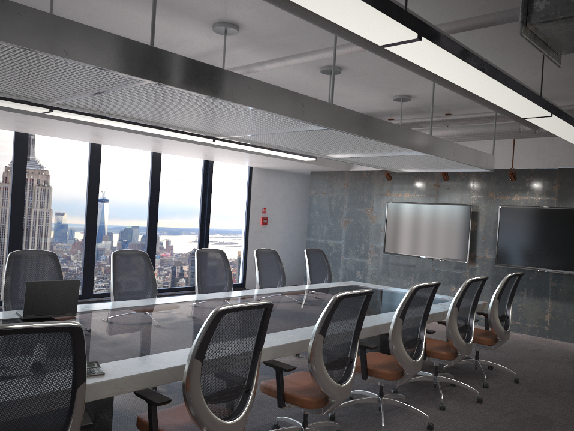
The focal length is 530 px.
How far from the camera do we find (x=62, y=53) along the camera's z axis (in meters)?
2.58

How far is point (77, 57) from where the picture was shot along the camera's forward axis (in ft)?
8.65

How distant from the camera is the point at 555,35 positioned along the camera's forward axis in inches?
115

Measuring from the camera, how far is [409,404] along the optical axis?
4.68m

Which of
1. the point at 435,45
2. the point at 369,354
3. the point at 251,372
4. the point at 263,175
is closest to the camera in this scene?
the point at 435,45

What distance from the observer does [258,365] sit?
2.87 metres

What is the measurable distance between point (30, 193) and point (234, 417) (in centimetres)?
643

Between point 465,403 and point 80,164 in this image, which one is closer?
point 465,403

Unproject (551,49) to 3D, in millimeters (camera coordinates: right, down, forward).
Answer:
(1563, -980, 3137)

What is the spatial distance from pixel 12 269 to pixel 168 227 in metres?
5.28

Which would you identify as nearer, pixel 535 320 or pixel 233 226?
pixel 535 320

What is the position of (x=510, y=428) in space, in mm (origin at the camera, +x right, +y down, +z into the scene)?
(1798, 1709, 4255)

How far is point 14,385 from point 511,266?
7.59 meters

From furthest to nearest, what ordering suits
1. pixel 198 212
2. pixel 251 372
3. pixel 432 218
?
pixel 198 212 → pixel 432 218 → pixel 251 372

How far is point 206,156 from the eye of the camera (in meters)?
9.33

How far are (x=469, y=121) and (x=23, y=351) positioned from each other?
275 inches

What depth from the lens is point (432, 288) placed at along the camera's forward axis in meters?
4.20

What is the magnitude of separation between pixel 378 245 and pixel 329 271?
2.80m

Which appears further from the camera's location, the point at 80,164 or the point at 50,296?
the point at 80,164

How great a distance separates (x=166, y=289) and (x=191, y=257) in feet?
2.53

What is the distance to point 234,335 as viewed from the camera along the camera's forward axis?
276 cm

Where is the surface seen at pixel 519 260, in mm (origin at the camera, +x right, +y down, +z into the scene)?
(3548, 690, 8081)

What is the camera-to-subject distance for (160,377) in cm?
280
